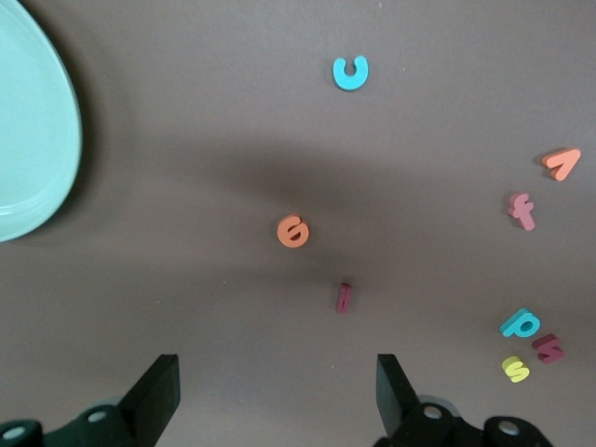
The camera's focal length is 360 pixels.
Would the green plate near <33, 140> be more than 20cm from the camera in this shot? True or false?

true

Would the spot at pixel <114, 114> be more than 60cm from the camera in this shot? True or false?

false

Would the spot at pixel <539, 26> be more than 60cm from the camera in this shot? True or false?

false

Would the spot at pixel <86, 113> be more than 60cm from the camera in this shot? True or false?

false

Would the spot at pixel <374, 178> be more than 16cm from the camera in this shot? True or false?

true

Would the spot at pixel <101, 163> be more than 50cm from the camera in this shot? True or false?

false

